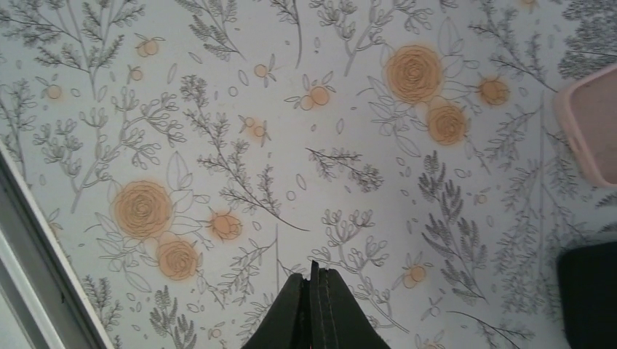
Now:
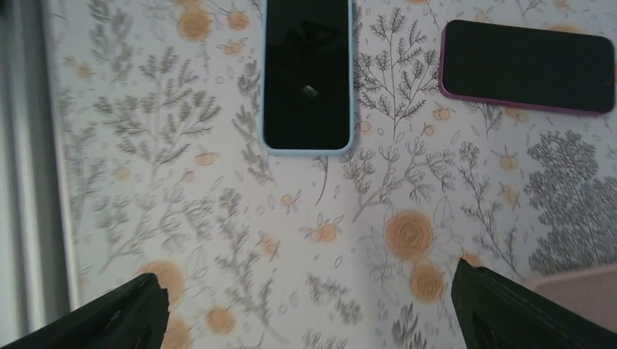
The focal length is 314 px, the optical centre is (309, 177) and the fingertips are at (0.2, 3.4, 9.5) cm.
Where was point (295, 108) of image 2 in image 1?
out of view
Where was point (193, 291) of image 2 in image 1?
[183, 205]
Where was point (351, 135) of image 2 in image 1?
out of view
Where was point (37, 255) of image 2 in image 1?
out of view
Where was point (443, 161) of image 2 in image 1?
out of view
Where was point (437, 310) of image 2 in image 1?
[465, 151]
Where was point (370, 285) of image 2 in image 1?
[383, 143]
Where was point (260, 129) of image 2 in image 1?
out of view
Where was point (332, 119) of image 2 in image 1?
out of view
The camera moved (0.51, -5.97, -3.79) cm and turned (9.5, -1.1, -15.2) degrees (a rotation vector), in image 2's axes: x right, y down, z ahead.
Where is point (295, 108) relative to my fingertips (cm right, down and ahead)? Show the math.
In image 1: out of view, so can't triangulate
Depth ≈ 25.4 cm
Right of the camera = (x − centre x) × depth ÷ focal length = (295 − 309) × 25.4 ÷ 314 = -1.1 cm
Down from the camera = (y − centre y) × depth ÷ focal length = (108 − 177) × 25.4 ÷ 314 = -5.6 cm
From the fingertips = (right, down, depth) − fingertips = (-1.1, -5.6, 25.4) − (0.2, 3.4, 9.5) = (-1.3, -9.0, 15.9) cm
If I closed now, would that point be between the fingertips? no
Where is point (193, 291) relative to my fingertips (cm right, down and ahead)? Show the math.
In image 1: (183, 205)
Lens distortion: small
With the camera's turn undone = (183, 205) rotated by (-9.5, 1.1, 15.2) degrees = (178, 224)
Shift in y = 224 − 291 = -67 px
Pixels from centre = 224 − 177 = 47 px
Depth = (focal length × move down − pixels from centre × move ahead) ÷ shift = (314 × (-5.97) − 47 × (-3.79)) ÷ (-67) = (-1874.58 − (-178.13)) ÷ (-67) = -1696.45 ÷ (-67) = 25.3 cm
Right of the camera ≈ -9.5 cm
Down from the camera ≈ 9.3 cm
From the fingertips = (right, down, depth) − fingertips = (-9.5, 9.3, 25.3) − (0.2, 3.4, 9.5) = (-9.7, 5.9, 15.8) cm
If I closed now, would that point be between the fingertips? no
